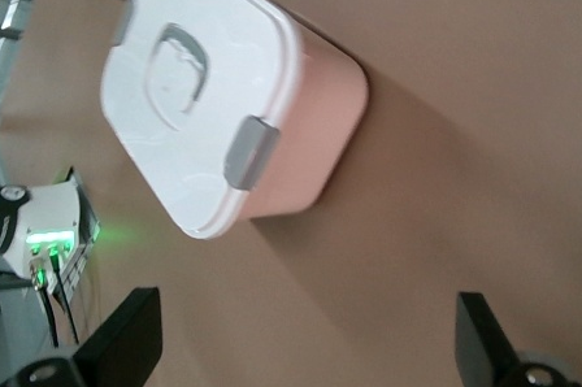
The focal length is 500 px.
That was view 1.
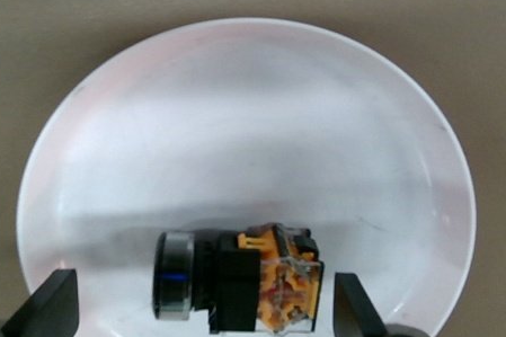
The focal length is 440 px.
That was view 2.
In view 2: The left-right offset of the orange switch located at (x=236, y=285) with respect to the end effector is 10 mm right.
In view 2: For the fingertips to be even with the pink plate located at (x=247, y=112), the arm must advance 23 mm.
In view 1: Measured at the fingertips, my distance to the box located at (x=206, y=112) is 364 mm.
